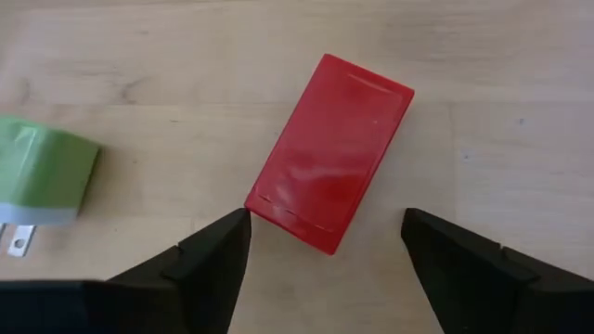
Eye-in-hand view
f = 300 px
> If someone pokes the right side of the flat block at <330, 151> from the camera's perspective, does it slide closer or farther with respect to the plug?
closer
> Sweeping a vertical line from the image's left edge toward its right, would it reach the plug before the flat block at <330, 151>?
yes
